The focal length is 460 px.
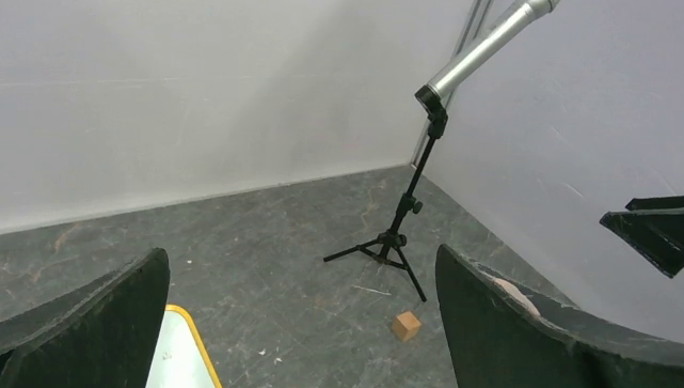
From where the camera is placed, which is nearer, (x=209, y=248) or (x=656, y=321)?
(x=209, y=248)

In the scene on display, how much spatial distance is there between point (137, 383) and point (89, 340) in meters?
0.033

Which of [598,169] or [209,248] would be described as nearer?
[209,248]

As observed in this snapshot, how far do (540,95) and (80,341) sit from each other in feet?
3.259

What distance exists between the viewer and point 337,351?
2.219 feet

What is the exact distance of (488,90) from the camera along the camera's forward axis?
1039mm

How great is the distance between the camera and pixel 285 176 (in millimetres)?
1000

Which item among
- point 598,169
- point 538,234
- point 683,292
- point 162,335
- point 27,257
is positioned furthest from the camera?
point 538,234

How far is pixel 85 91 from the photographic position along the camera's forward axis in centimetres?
66.2

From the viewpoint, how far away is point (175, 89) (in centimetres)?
74.2

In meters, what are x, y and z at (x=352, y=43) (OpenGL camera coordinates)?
(0.018, 0.291, -0.898)

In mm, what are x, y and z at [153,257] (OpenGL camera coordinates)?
(-55, -18, -130)

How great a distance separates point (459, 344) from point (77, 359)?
93 mm

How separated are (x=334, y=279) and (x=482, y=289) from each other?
69.5 centimetres

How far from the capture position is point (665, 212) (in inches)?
17.45

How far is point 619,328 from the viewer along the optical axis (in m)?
0.088

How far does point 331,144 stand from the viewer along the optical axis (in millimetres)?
1028

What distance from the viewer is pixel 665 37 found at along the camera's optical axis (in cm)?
76.9

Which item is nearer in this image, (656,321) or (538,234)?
(656,321)

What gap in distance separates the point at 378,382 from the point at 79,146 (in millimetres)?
582

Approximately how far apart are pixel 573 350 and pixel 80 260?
2.470ft

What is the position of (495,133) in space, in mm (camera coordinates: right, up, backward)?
(334, 133, -1039)

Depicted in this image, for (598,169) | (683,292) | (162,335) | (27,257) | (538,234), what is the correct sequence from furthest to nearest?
(538,234), (598,169), (683,292), (27,257), (162,335)
